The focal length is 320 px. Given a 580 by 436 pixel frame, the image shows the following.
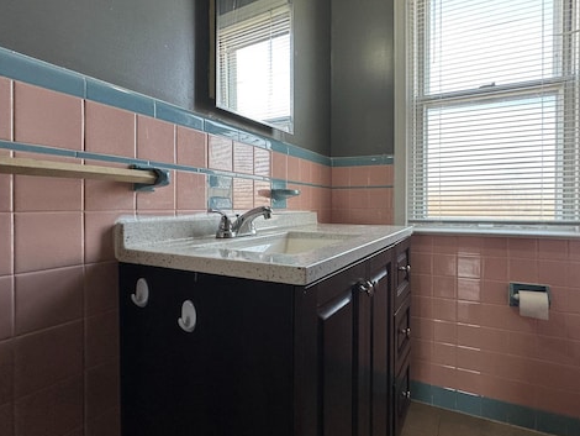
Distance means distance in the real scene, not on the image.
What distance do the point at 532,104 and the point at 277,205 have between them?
1.32m

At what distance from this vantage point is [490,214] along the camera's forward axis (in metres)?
1.48

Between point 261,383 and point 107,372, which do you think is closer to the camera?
point 261,383

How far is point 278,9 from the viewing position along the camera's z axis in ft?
4.76

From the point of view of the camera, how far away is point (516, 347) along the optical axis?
1.41 metres

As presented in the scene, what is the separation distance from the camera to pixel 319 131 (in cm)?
184

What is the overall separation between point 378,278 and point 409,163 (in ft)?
3.09

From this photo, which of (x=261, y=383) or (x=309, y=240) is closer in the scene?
(x=261, y=383)

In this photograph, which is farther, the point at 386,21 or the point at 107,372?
the point at 386,21

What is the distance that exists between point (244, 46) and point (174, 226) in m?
0.76

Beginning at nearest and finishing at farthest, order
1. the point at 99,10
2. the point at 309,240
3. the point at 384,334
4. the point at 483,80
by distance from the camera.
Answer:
the point at 99,10, the point at 384,334, the point at 309,240, the point at 483,80

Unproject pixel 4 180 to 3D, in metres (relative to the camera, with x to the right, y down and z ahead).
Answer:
(-0.57, -0.08, 0.73)

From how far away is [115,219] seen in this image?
0.90 meters

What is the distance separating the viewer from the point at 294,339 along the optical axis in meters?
0.61

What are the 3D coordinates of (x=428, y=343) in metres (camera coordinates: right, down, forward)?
(0.75, 0.67, 1.62)

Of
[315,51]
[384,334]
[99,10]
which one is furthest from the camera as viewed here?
[315,51]

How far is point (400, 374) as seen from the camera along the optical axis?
1.27 metres

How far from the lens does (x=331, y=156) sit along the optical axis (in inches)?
77.1

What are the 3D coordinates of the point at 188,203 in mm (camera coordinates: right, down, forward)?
(-317, -50, 1079)

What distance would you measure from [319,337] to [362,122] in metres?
1.48

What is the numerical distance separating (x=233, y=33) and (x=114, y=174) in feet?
2.45

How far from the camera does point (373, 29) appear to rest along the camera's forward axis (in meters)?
1.76

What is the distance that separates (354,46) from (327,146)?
2.03 feet
